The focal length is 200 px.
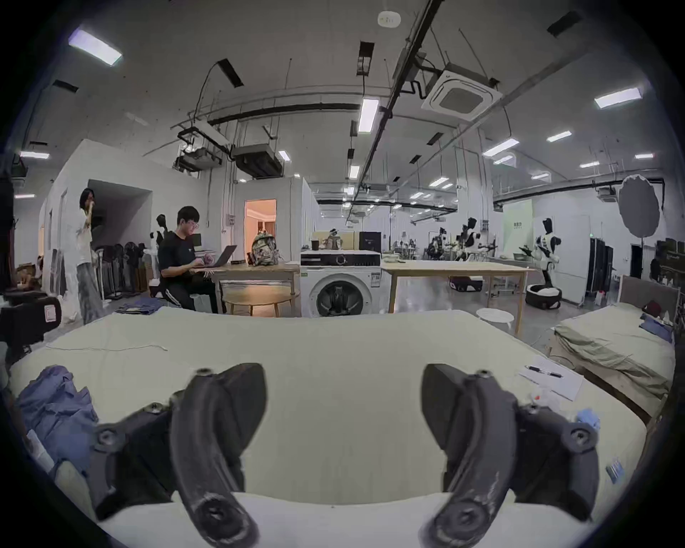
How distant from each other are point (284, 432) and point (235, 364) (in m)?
0.30

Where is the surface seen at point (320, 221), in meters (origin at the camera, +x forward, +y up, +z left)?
(8.230, 2.208, 0.895)

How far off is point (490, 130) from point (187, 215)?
8.30m

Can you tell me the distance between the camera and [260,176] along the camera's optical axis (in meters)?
5.76

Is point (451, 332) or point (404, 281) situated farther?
point (404, 281)

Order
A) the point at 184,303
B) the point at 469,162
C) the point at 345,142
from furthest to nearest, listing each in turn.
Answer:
the point at 345,142, the point at 469,162, the point at 184,303

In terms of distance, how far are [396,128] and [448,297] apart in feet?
19.59

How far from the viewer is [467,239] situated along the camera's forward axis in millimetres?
3696

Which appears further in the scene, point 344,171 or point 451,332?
point 344,171

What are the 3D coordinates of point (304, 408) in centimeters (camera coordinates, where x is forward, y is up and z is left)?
(38.0, -29.6, 8.4)

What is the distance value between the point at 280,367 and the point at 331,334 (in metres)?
0.27

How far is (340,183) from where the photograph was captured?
26.718 ft

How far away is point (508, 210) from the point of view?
382.8cm

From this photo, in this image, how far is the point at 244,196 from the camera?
594.3 cm

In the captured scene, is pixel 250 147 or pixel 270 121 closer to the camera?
pixel 250 147

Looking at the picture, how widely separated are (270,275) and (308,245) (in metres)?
5.42

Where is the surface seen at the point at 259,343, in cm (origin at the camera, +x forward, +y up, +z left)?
(66.2, -24.8, 29.6)

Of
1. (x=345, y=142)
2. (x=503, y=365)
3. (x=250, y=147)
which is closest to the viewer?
(x=503, y=365)

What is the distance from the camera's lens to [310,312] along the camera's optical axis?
149.7cm

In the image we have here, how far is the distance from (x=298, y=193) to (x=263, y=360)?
6305 mm

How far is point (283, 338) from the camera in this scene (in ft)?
2.37

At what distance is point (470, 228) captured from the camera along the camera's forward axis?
144.91 inches

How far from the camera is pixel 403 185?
26.449 ft
